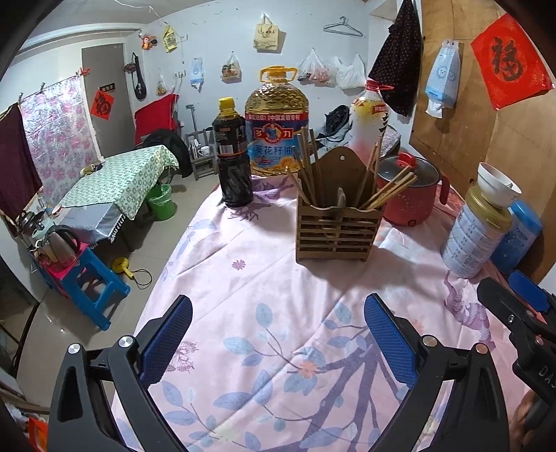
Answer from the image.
Comparing the point at [237, 57] and the point at [262, 133], the more distant object is the point at [237, 57].
The estimated depth of the point at [316, 55] from the camera is 165.4 centimeters.
The point at [263, 148] has a depth from the camera of 51.1 centimeters.
The camera is separated from the point at [124, 211] by 120.1 centimeters.
